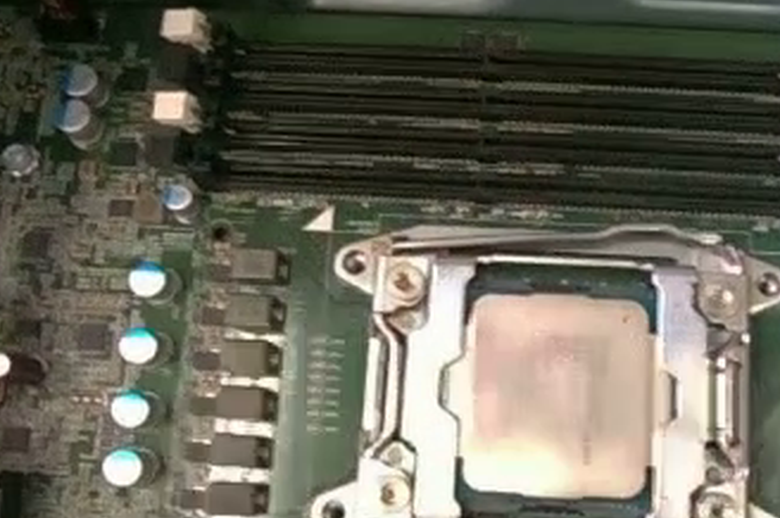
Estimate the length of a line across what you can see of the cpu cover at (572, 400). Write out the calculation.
Actual span ≈ 8.3 cm
Opposite edges: (365, 400), (747, 400)
Span in the image = 747 - 365 = 382 px
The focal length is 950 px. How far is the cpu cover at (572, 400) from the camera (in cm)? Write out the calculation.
Distance = focal length · actual span / span in the image = 950 · 8.3 / 382 = 20.6 cm
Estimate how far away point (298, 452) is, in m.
0.207
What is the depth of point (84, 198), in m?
0.220
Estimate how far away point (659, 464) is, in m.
0.199
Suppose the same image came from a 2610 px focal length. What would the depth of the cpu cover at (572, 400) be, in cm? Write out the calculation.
Distance = focal length · actual span / span in the image = 2610 · 8.3 / 382 = 56.7 cm
